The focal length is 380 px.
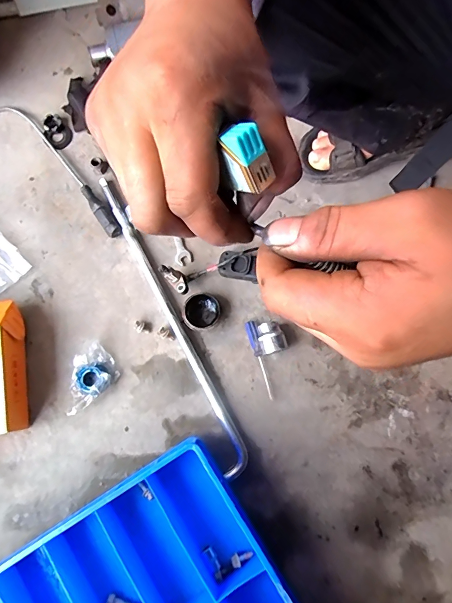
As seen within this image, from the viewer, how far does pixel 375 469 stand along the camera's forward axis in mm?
549

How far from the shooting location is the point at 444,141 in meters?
0.397

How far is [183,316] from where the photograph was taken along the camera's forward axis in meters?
0.575

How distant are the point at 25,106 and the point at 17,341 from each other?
1.360ft

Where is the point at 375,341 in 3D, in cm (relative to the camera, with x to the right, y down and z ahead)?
(5.8, 1.5, 14.9)

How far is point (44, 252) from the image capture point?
23.75 inches

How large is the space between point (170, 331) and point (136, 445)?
0.561ft

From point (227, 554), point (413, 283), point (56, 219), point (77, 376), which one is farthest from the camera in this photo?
point (56, 219)

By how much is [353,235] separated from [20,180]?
64.2 cm

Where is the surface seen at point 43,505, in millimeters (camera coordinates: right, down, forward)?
(-255, 285, 535)

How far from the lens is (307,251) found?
17.0cm

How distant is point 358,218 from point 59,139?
650 mm

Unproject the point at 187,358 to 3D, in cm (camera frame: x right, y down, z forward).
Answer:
(-5.7, 8.5, 57.2)

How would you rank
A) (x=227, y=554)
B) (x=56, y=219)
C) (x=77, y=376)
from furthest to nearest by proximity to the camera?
(x=56, y=219), (x=77, y=376), (x=227, y=554)

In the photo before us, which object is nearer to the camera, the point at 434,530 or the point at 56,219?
the point at 434,530

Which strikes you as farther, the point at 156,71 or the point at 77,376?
the point at 77,376

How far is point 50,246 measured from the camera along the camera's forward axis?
0.607m

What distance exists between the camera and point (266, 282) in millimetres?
174

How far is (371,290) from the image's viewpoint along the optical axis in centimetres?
14.9

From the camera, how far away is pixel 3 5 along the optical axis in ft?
2.237

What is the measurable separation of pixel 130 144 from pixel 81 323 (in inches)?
18.18

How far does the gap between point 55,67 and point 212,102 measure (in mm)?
691

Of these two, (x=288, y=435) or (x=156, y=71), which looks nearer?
(x=156, y=71)
